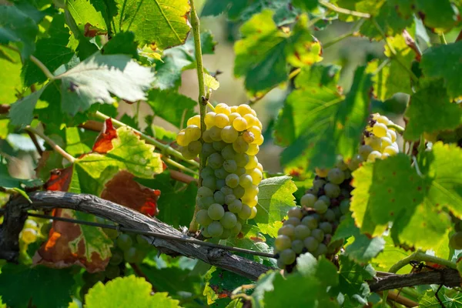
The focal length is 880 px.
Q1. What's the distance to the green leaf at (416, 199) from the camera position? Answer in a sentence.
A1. It's about 86.7 cm away.

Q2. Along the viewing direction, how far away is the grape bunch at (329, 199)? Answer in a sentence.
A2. It's 92.0 cm away.

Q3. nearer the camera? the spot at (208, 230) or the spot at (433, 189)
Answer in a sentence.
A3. The spot at (433, 189) is closer to the camera.

